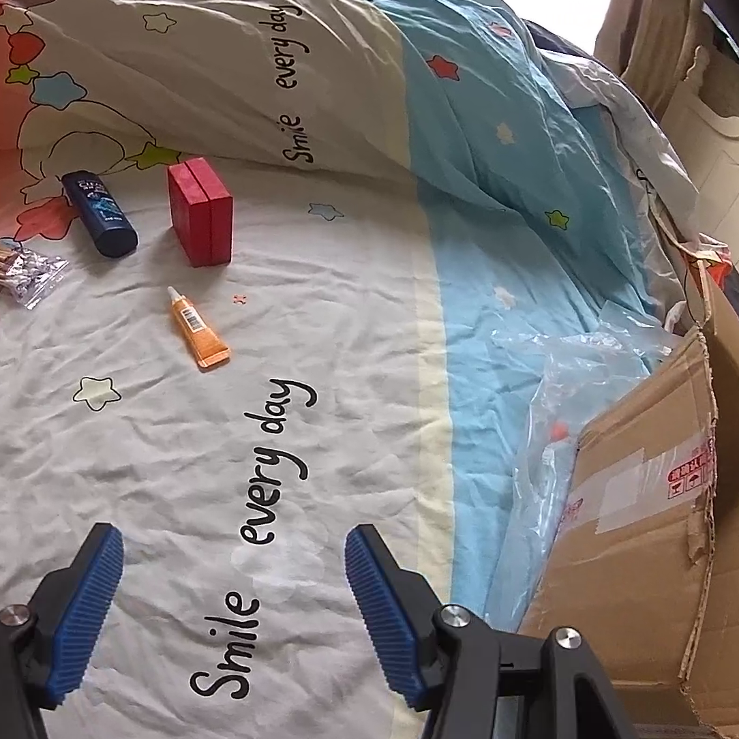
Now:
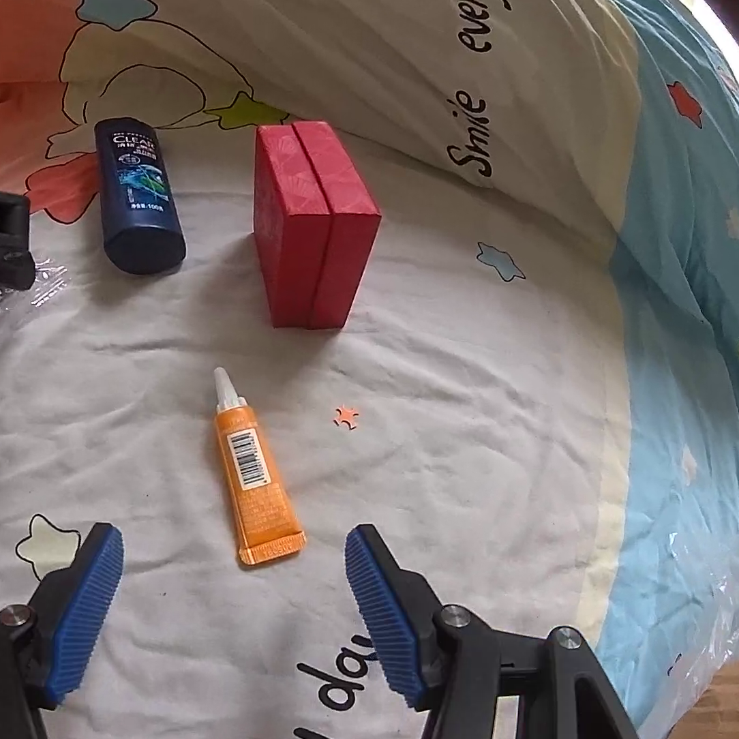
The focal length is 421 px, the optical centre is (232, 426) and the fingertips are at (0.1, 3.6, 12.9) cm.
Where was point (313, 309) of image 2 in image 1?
[211, 253]
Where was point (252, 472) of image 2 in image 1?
[196, 324]
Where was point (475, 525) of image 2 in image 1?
[324, 335]
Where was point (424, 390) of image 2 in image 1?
[280, 280]
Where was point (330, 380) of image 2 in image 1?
[228, 285]
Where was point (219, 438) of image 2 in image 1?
[175, 315]
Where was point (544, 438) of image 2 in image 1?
[363, 291]
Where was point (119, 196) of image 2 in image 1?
[95, 216]
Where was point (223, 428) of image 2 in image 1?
[177, 309]
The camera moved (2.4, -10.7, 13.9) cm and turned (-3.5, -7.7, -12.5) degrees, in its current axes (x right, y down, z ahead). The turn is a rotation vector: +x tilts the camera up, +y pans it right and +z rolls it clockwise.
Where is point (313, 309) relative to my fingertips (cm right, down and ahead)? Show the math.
Match in image 1: (211, 253)
Lens distortion: too large to triangulate
Depth by eye ~ 17.2 cm
Right of the camera ~ 3.4 cm
Down from the camera ~ -5.0 cm
From the fingertips = (right, down, depth) - fingertips = (3.4, -5.0, 17.2) - (0.1, 3.6, 12.9) = (3.3, -8.6, 4.3) cm
If I closed now, would that point be between the fingertips? no
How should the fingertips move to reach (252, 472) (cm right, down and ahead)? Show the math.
Match in image 1: (196, 324)
Lens distortion: small
Without the rotation = (196, 324) rotated by (3.5, 7.7, 12.5) degrees = (278, 297)
Disparity in y = 297 - 472 = -175 px
Pixels from centre = 297 - 426 = -129 px
Depth = (focal length * move down - pixels from centre * move ahead) / disparity = (421 * (-10.7) - (-129) * 13.9) / (-175) = (-4504.7 - (-1793.1)) / (-175) = -2711.6 / (-175) = 15.5 cm
Right of the camera = (x - centre x) * depth / focal length = (252 - 232) * 15.5 / 421 = 0.7 cm
Down from the camera = (y - centre y) * depth / focal length = (472 - 426) * 15.5 / 421 = 1.7 cm
From the fingertips = (right, down, depth) - fingertips = (0.7, 1.7, 15.5) - (0.1, 3.6, 12.9) = (0.6, -1.9, 2.6) cm
If I closed now, would that point be between the fingertips? no
